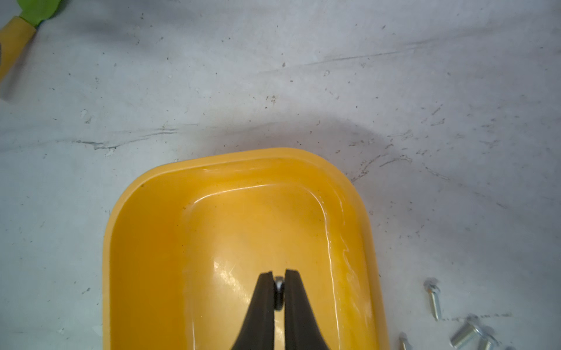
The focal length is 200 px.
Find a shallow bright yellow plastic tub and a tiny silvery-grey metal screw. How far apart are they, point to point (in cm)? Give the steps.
Shallow bright yellow plastic tub: at (221, 219), depth ≈ 18.3 cm
Tiny silvery-grey metal screw: at (470, 330), depth ≈ 15.4 cm
Gap in the image plane ≈ 21.7 cm
Depth gap = 18.3 - 15.4 = 2.9 cm
Distance = sqrt(gap in the image plane^2 + depth gap^2) = sqrt(21.7^2 + 2.9^2) = 21.9 cm
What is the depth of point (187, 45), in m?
0.205
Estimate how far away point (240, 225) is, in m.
0.180
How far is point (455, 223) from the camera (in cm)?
16.2
